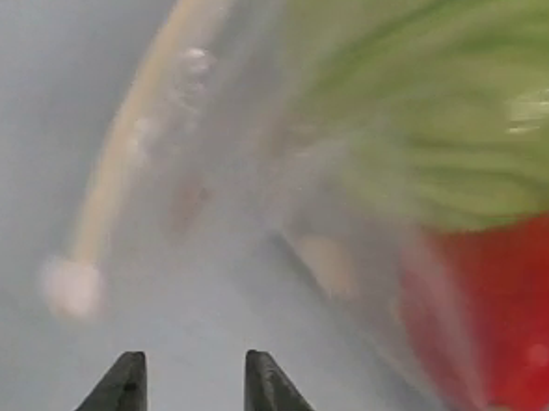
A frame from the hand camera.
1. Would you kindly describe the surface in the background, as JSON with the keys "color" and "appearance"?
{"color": "light gray", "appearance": "plain and smooth"}
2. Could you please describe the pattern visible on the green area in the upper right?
It has curved streaks of lighter and darker green.
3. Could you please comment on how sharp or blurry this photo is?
The photo is quite blurry, with most of the scene out of focus.
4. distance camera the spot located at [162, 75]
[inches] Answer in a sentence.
Seen from the camera, the spot located at [162, 75] lies at a depth of 11.1 in.
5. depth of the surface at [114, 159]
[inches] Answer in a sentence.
The surface at [114, 159] has a depth from the camera of 11.1 in.
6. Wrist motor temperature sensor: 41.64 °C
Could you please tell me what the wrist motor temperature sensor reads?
41.64 °C
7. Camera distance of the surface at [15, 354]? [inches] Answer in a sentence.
In this image, the depth of the surface at [15, 354] is roughly 11.0 in.
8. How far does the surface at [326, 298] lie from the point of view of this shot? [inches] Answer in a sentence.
Looking through the camera, the surface at [326, 298] is about 11.1 in away.
